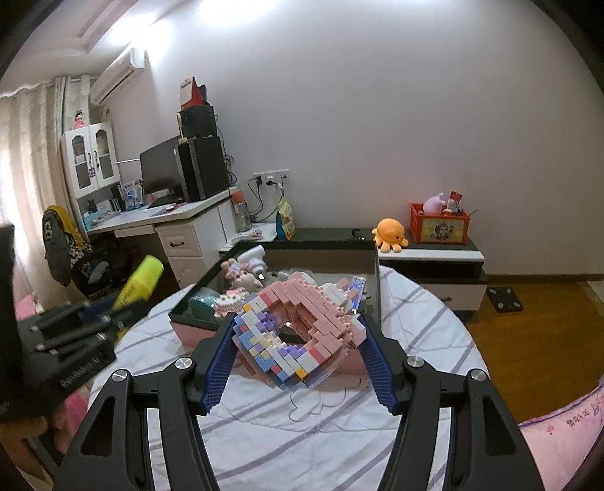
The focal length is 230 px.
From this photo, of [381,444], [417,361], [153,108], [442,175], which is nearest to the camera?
[417,361]

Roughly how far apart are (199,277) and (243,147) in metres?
0.85

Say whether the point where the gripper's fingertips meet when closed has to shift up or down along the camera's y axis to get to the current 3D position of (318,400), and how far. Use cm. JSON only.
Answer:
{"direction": "down", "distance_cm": 11.0}

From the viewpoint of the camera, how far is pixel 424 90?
896 mm

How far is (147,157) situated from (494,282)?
2.75 metres

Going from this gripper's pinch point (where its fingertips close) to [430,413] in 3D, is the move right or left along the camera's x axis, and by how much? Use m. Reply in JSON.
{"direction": "right", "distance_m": 0.036}

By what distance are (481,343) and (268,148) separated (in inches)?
65.59

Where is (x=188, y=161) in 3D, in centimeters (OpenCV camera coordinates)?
(-60.8, -54.9, 112.5)

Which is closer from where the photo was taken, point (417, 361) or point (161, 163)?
point (417, 361)

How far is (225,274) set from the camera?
0.41 metres

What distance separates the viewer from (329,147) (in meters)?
1.22

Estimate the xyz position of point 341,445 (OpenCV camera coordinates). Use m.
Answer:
(0.040, 0.170, 0.159)

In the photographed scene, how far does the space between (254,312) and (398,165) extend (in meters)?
1.33

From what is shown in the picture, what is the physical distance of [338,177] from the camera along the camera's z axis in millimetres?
1296

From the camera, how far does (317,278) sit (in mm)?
411

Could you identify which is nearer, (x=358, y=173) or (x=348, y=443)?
(x=348, y=443)

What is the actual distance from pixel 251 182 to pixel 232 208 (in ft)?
0.70

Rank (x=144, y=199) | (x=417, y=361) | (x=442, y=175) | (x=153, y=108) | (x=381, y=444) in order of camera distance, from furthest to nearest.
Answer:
(x=144, y=199) > (x=153, y=108) > (x=442, y=175) > (x=381, y=444) > (x=417, y=361)

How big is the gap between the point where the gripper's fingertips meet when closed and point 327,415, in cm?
13.7

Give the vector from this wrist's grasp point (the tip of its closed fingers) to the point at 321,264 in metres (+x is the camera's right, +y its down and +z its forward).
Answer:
(0.044, -0.025, 0.302)

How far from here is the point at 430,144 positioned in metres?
1.04

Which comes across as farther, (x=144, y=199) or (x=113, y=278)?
(x=144, y=199)

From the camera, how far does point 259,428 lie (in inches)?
7.30

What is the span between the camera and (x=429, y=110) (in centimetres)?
94.6

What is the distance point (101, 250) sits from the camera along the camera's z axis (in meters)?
1.43

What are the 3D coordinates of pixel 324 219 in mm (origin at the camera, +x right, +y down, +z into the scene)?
(168, -247, 1445)

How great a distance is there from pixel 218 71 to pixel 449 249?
5.834ft
